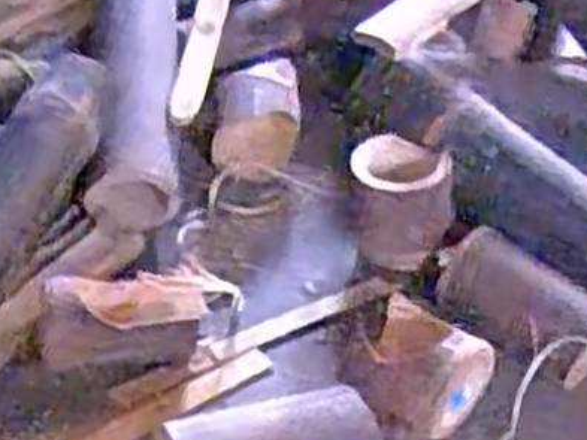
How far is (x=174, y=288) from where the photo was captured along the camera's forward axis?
34.45 inches

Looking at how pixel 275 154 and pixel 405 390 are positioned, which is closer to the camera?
pixel 405 390

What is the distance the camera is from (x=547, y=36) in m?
1.09

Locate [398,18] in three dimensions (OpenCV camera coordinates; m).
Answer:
(0.080, -0.155, 0.912)

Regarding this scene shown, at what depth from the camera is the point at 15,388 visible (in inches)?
32.30

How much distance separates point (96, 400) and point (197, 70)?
1.179 feet

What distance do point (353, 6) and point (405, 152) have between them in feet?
0.92

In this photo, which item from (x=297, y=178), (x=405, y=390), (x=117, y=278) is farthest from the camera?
(x=297, y=178)

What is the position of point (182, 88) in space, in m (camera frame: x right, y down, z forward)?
(-0.100, -0.118, 1.068)

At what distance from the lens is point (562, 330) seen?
87.9 cm

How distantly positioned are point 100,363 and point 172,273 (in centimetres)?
8.9

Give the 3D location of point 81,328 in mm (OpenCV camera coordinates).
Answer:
(-152, 78, 841)

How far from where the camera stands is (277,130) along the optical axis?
1.03 meters

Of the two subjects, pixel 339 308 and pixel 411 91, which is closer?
pixel 339 308

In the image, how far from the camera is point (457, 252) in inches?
36.88

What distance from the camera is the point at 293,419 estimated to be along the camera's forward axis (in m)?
0.75

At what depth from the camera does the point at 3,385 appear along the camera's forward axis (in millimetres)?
820

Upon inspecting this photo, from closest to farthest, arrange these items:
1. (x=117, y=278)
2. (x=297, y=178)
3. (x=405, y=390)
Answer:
(x=405, y=390) < (x=117, y=278) < (x=297, y=178)

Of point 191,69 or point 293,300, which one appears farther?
point 191,69

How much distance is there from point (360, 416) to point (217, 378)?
159 mm

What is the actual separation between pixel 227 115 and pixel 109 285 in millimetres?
226

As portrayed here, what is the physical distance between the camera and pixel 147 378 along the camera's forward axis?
83.0 centimetres

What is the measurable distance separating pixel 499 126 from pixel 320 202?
0.16 m
